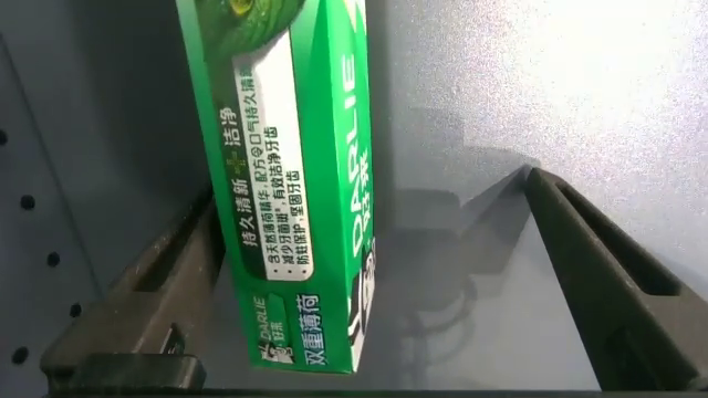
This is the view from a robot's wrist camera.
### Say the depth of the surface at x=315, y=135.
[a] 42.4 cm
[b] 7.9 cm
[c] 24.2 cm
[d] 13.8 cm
[b]

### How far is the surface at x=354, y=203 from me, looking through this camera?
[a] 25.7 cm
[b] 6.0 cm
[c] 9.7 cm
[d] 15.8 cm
[c]

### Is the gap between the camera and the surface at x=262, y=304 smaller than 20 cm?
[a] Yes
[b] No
[a]

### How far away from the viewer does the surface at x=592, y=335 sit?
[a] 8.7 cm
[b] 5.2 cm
[a]

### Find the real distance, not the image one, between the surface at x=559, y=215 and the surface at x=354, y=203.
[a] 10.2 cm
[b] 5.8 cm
[b]

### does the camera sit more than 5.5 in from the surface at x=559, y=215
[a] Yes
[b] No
[b]

